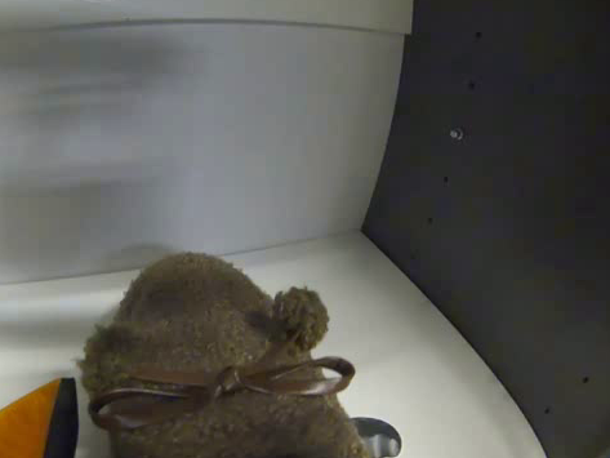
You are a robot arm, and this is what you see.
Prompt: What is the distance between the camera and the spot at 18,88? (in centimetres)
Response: 13.4 cm

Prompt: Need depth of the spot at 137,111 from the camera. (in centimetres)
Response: 17.0 cm

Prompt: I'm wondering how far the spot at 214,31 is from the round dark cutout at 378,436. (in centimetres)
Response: 21.6 cm

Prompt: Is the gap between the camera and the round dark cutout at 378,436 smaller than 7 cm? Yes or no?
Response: no

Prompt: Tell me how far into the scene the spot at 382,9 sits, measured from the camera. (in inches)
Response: 8.1 in

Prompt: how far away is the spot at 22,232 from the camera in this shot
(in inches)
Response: 6.9 in

